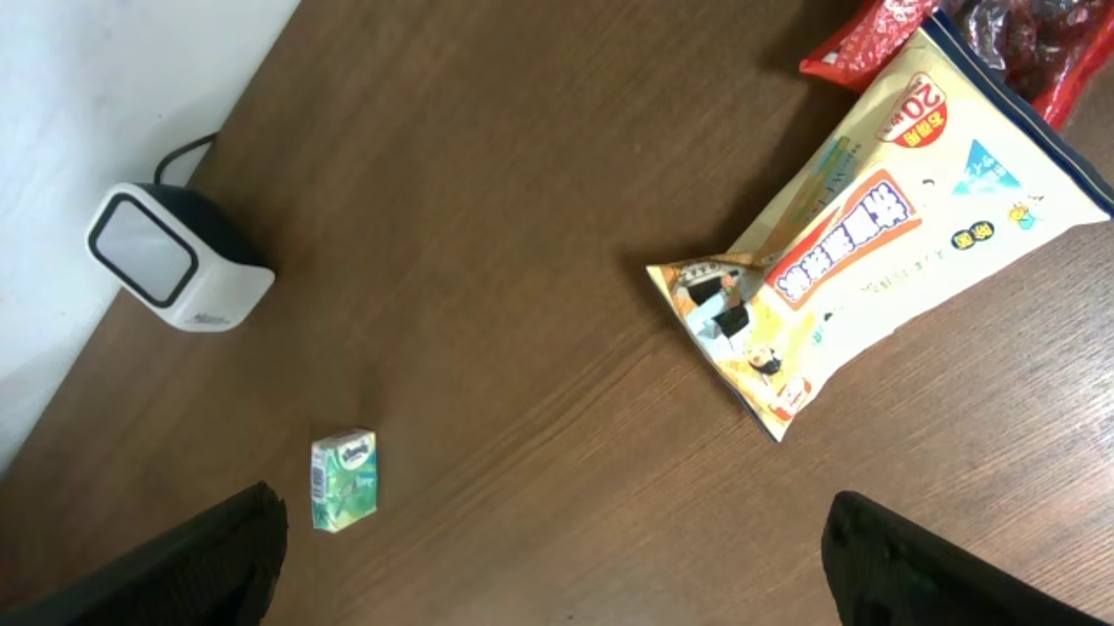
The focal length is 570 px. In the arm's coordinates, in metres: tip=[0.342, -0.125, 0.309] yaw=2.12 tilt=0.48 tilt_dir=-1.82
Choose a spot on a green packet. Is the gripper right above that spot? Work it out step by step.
Green packet: pixel (345, 468)
Where the gripper would land: (704, 333)
Error right in the picture ≈ -0.289 m
Error up in the picture ≈ -0.130 m
Picture right, in the arm's axes = (cos(yaw), sin(yaw)) = (cos(2.12), sin(2.12)) = (-0.522, 0.853)
Picture up, in the arm's axes = (-sin(yaw), cos(yaw)) = (-0.853, -0.522)
Move = error right · picture right + error up · picture up = -0.289 · (-0.522, 0.853) + (-0.130) · (-0.853, -0.522) = (0.262, -0.179) m
Goal = tip + move = (0.342, -0.125) + (0.262, -0.179) = (0.604, -0.304) m
Distance to move = √(0.262² + (-0.179)²) = 0.317 m
Lined up (within 0.02 m)? 0.317 ≥ 0.02, so no
